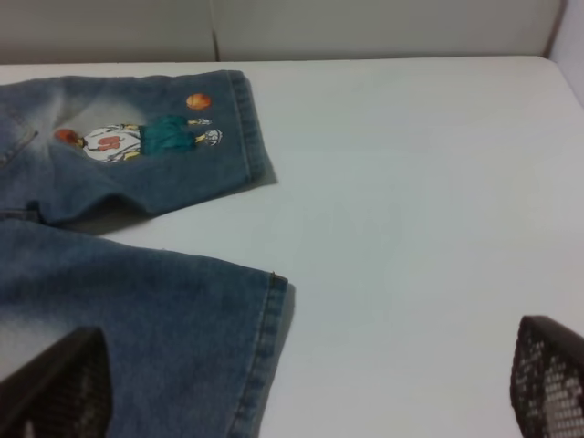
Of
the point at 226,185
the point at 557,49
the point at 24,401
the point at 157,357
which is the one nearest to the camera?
the point at 24,401

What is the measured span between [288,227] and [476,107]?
10.64 inches

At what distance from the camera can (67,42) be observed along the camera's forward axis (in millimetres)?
683

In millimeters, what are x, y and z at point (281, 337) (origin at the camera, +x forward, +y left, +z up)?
(425, 10, -89)

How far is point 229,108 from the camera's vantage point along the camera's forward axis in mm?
607

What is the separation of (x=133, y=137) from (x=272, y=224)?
18.4cm

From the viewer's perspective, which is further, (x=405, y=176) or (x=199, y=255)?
(x=405, y=176)

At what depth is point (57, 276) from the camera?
0.445 m

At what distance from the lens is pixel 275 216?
508mm

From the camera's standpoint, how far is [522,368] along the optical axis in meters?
0.110

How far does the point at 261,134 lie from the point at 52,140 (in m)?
0.207

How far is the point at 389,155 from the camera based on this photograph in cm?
56.3

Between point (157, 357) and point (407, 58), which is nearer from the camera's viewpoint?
point (157, 357)

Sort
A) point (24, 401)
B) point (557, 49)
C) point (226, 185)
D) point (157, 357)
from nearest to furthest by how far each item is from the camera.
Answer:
1. point (24, 401)
2. point (157, 357)
3. point (226, 185)
4. point (557, 49)

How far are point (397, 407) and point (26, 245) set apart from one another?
0.320m

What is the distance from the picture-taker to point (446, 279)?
0.459 meters

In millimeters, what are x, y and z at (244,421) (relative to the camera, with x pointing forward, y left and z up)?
(380, 34, -137)

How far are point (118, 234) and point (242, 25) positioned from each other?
31.2 cm

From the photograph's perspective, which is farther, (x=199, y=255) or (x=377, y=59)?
(x=377, y=59)

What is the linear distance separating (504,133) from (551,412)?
532 millimetres

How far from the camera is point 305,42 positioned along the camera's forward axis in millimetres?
678

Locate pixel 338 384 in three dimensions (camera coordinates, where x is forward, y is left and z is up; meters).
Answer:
(0.399, -0.031, -0.118)

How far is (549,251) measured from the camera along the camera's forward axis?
1.573 feet
